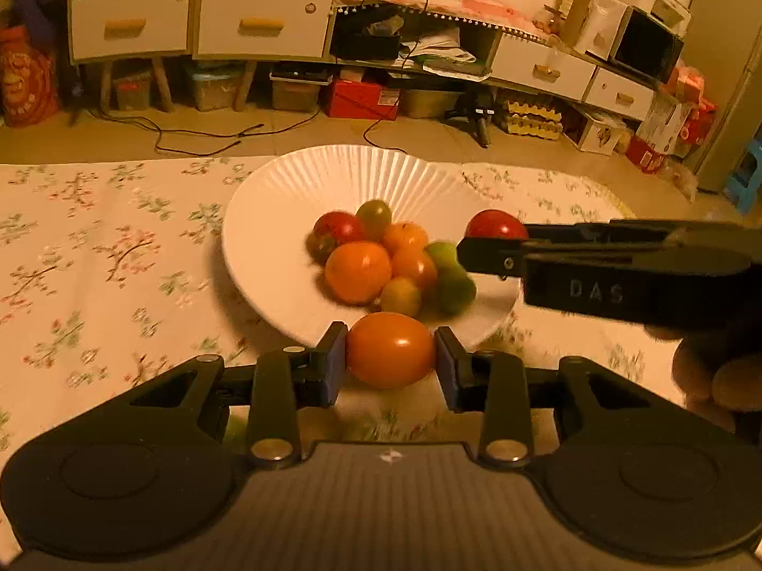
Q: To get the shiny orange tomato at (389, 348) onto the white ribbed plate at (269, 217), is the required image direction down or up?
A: Up
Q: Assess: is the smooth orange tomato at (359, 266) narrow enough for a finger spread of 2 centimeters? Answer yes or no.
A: No
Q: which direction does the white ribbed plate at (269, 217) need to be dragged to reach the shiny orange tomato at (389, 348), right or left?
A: Right
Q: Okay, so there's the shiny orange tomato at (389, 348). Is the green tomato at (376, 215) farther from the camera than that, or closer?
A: Farther
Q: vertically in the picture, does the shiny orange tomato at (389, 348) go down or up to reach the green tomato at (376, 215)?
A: Up
